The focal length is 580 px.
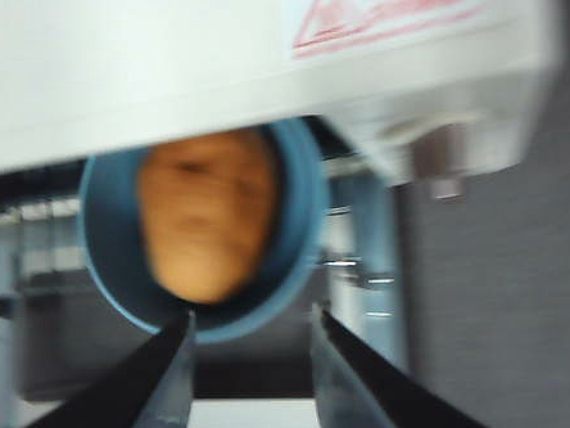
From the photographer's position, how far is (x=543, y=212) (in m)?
0.339

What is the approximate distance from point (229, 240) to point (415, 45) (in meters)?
0.116

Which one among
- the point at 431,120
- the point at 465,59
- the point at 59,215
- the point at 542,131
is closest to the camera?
the point at 465,59

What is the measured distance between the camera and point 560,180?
13.30 inches

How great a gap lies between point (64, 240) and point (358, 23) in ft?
0.971

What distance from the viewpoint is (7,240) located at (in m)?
0.401

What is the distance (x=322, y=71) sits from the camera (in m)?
0.172

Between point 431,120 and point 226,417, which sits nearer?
point 431,120

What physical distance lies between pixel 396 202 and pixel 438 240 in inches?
1.36

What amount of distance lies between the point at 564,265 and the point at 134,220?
239mm

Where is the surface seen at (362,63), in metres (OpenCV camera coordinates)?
(0.022, -0.043, 0.168)

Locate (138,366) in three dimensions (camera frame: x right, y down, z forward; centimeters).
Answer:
(-2.5, 2.7, 10.0)

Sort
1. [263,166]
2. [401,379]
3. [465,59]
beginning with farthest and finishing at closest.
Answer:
[263,166], [465,59], [401,379]

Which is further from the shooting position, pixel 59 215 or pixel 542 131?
pixel 59 215

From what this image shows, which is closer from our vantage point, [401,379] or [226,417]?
[401,379]

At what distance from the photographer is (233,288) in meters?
0.255

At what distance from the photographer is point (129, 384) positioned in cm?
9.3

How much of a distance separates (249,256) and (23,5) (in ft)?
0.430

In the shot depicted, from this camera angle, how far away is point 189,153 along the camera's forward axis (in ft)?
0.816

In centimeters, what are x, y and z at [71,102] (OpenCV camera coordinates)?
(-7.5, -3.9, 20.0)

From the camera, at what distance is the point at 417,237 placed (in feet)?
1.179

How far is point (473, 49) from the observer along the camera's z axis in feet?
0.524
